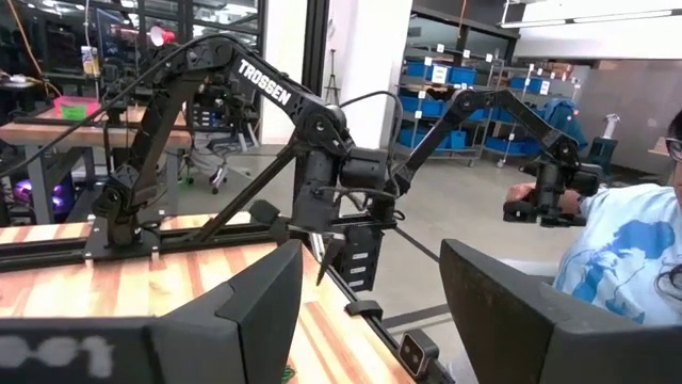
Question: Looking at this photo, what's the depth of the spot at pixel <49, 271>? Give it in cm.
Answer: About 60.0 centimetres.

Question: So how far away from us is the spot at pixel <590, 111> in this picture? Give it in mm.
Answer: About 4720 millimetres.

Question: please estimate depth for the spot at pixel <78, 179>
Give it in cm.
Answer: About 274.8 centimetres.

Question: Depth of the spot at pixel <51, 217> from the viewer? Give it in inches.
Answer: About 71.8 inches.

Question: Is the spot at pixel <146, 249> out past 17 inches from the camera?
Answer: Yep.

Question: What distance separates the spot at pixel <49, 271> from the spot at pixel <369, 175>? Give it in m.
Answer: About 0.584 metres.

